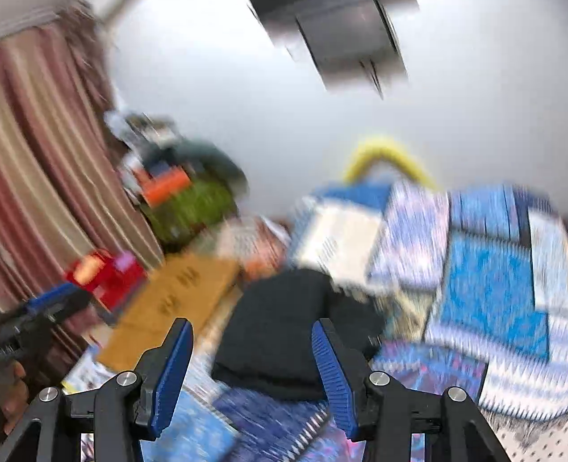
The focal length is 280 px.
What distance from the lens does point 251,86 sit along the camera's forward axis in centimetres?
131.4

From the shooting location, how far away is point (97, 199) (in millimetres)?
1398

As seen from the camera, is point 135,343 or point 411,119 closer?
point 135,343

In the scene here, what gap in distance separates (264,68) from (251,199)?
2.724 ft

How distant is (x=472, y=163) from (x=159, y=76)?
6.061 ft

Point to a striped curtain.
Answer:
[3,186]

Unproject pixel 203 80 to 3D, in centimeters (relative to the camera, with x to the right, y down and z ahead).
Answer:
(-43.5, -88.8, 138.0)

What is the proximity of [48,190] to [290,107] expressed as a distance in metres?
1.450

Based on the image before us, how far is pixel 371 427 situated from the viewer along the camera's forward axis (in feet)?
0.196

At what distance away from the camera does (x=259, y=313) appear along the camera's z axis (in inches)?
16.61

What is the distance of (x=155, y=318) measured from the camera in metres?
0.661

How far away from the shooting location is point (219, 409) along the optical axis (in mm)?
320

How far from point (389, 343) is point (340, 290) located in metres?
0.155

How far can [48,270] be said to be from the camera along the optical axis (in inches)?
45.94

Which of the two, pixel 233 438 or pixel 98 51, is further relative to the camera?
pixel 98 51

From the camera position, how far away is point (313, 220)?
0.606 m

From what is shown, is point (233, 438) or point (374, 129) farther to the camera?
point (374, 129)

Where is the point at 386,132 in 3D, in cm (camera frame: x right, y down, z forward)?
(49.3, -47.4, 119.0)
